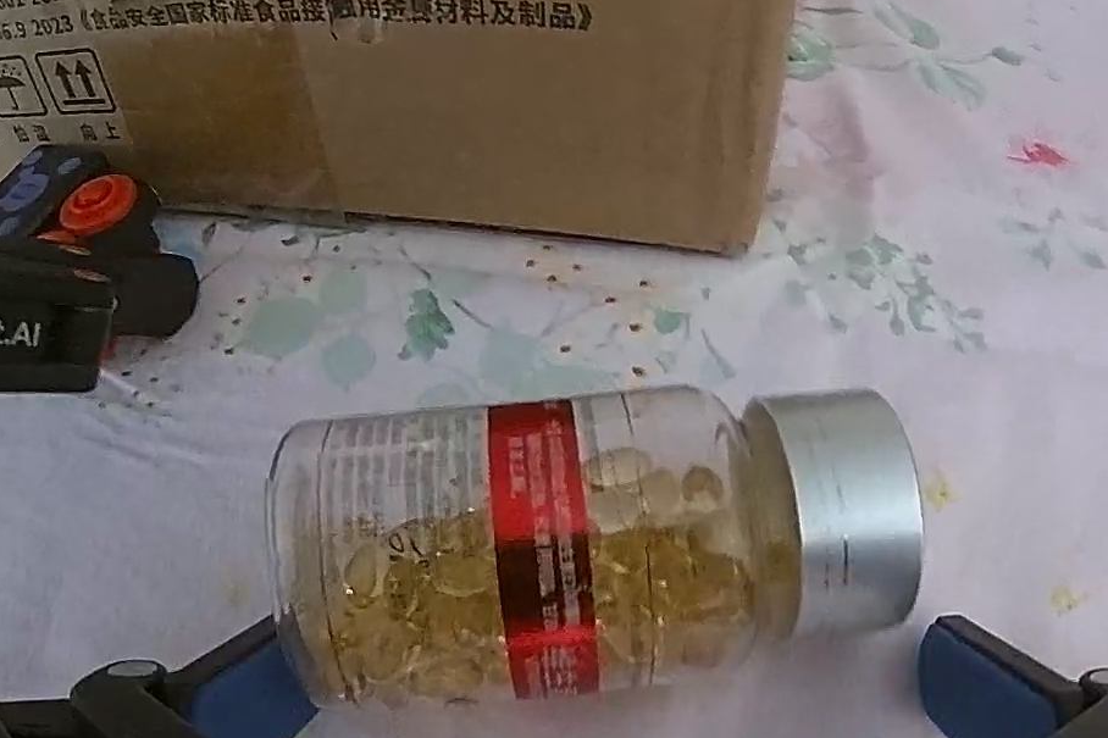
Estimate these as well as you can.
**Swinging the camera right or left would put the cloth seen at (1042, 222) farther from the centre of view. Which is it?**
left

**After a left-right mirror of this image, would the part of the cloth seen at (1042, 222) sit in the right or left half?**
left

